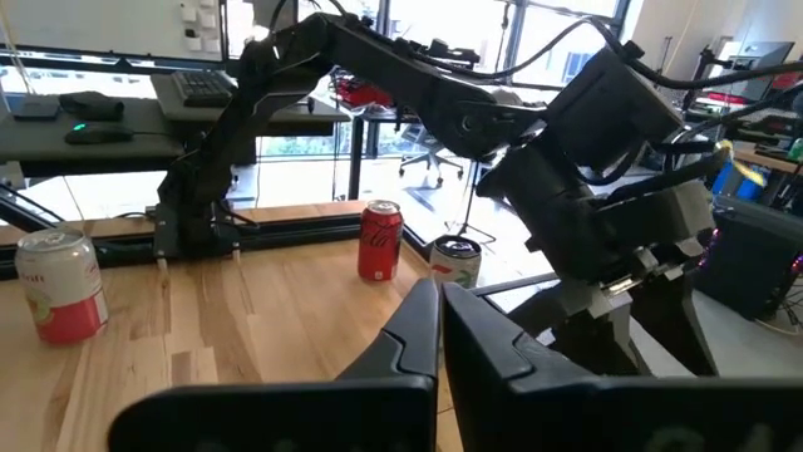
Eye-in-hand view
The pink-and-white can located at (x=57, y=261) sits 41.8 cm from the camera.
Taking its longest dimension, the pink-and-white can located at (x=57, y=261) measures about 12.7 cm.
